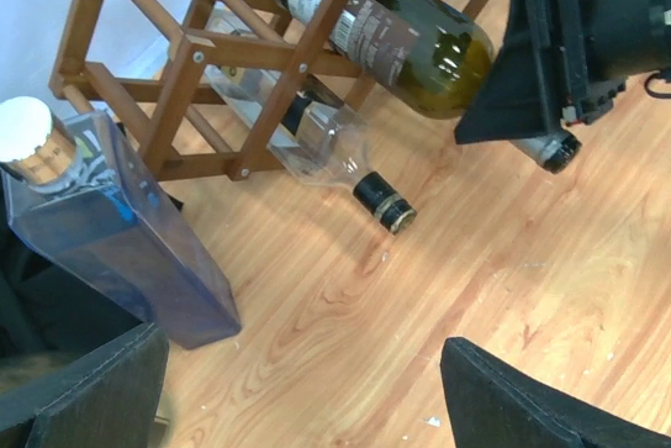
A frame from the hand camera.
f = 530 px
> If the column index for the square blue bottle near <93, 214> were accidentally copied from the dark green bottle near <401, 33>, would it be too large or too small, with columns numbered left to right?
Too large.
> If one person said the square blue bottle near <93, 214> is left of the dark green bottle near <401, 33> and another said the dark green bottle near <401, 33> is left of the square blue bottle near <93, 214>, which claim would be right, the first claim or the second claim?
The first claim.
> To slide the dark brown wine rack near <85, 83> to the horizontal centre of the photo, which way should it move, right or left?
Right.
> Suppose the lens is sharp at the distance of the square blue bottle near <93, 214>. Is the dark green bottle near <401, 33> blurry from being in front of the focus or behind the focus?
Behind the focus.
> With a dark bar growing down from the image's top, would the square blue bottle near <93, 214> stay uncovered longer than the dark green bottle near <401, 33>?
Yes.
